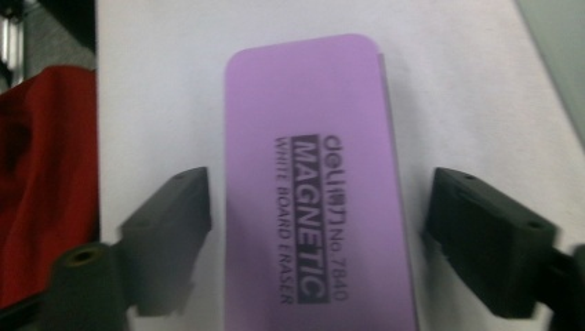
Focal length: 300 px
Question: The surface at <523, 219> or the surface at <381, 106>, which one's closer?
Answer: The surface at <523, 219>.

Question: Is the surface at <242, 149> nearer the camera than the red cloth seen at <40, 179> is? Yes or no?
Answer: Yes.

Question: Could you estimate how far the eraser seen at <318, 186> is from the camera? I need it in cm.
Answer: ~8.7 cm.

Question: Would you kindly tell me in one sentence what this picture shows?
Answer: The picture shows a purple Deli magnetic whiteboard eraser on a white surface, with a dark gripper finger on either side of it.

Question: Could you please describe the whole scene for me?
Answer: A purple rectangular block with dark printed lettering lies on a white surface, between two dark gripper fingers. Some red fabric can be seen at the left edge, and a pale grey-green area appears in the upper right corner.

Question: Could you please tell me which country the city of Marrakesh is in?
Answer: Marrakesh is in Morocco.

